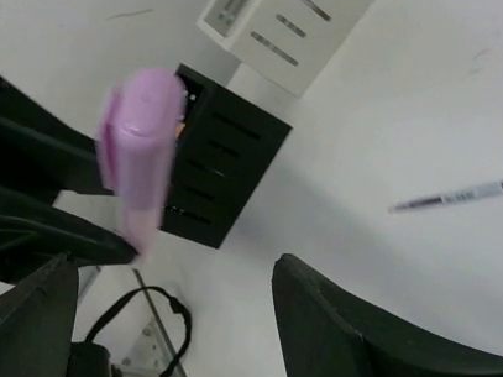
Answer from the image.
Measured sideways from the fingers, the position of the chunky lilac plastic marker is 0.8 centimeters left.
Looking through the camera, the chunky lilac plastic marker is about 11.0 centimeters away.
